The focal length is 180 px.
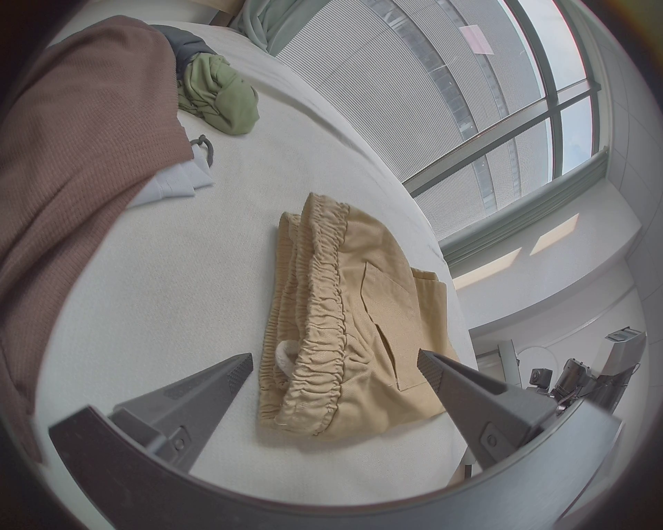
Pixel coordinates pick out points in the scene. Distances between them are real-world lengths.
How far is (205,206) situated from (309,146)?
0.772 ft

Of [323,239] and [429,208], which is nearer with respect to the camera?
[323,239]

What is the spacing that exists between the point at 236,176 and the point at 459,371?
0.208 meters

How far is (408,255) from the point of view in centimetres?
40.4

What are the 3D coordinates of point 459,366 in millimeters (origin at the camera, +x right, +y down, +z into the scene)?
(60, 48, 66)

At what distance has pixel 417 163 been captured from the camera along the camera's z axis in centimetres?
119.7

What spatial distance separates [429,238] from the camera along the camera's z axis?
2.883ft

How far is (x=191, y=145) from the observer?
10.7cm

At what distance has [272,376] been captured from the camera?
0.293 ft

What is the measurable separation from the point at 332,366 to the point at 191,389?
6.3 cm

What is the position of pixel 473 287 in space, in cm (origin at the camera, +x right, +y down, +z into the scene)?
(156.1, 24.7, 164.3)

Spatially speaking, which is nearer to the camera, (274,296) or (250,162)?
(274,296)

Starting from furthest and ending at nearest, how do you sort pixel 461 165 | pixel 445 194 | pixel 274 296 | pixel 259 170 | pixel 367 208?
pixel 445 194, pixel 461 165, pixel 367 208, pixel 259 170, pixel 274 296

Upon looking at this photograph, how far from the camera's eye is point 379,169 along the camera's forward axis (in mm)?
673

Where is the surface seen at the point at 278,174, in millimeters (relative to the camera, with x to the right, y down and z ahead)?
(-59, -101, 182)

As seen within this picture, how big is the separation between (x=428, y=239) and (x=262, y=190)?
85.5cm

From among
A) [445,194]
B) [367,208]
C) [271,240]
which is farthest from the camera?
[445,194]

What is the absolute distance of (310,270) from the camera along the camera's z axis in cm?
10.2

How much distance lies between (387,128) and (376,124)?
0.262ft

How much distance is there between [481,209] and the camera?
1363 mm

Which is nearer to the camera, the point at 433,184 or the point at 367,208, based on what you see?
the point at 367,208

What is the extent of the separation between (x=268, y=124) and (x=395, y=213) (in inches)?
15.67

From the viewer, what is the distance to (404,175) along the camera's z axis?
1298 mm
